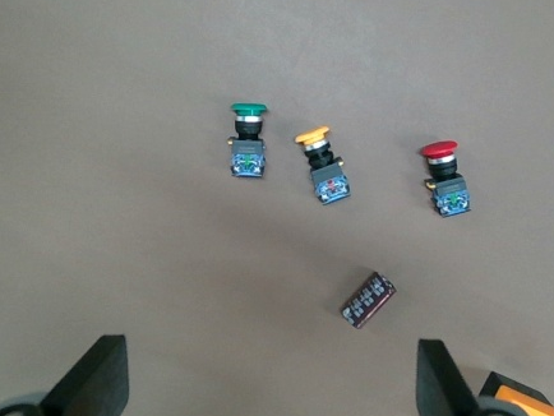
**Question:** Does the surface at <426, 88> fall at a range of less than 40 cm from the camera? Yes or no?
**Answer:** No.

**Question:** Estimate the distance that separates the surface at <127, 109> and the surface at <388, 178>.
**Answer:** Approximately 30.3 cm.

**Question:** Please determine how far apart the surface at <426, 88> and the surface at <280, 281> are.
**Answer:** Approximately 27.4 cm.

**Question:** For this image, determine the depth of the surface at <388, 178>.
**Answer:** Approximately 55.0 cm.

